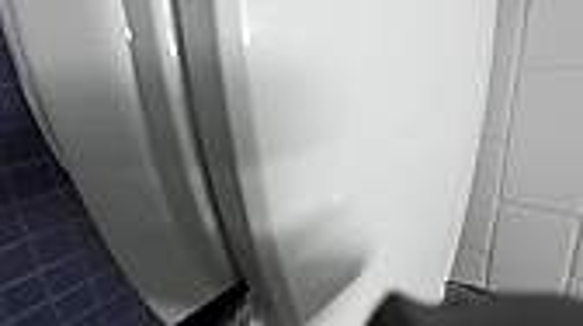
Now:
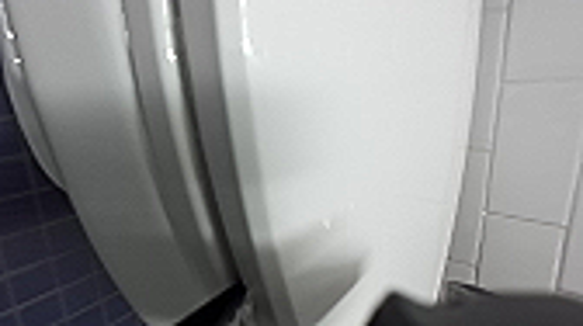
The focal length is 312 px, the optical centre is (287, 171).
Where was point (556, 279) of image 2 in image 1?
[571, 267]
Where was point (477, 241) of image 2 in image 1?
[490, 230]
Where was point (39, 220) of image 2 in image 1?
[67, 218]
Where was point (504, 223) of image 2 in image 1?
[519, 213]
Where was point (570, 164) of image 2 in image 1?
out of view
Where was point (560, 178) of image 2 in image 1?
[577, 168]
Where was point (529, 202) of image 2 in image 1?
[544, 192]
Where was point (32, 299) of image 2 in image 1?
[67, 291]
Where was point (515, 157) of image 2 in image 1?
[531, 147]
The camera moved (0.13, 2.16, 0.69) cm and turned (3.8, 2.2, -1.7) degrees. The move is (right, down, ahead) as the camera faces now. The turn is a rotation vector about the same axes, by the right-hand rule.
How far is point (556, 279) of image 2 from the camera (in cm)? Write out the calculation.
Same point in image 1: (571, 267)
Lens distortion: small
Corrected for the turn = (571, 267) rotated by (-3.8, -2.2, 1.7) degrees = (553, 295)
Shift in y = 295 − 279 = 16 px
Pixels from centre = 295 − 171 = 124 px
Depth = (focal length × move down − pixels from centre × move ahead) ÷ shift = (312 × 2.16 − 124 × 0.69) ÷ 16 = (673.92 − 85.56) ÷ 16 = 588.36 ÷ 16 = 36.8 cm
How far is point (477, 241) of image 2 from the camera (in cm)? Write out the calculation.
Same point in image 1: (490, 230)
Lens distortion: small
Corrected for the turn = (490, 230) rotated by (-3.8, -2.2, 1.7) degrees = (474, 256)
Shift in y = 256 − 241 = 15 px
Pixels from centre = 256 − 171 = 85 px
Depth = (focal length × move down − pixels from centre × move ahead) ÷ shift = (312 × 2.16 − 85 × 0.69) ÷ 15 = (673.92 − 58.65) ÷ 15 = 615.27 ÷ 15 = 41.0 cm
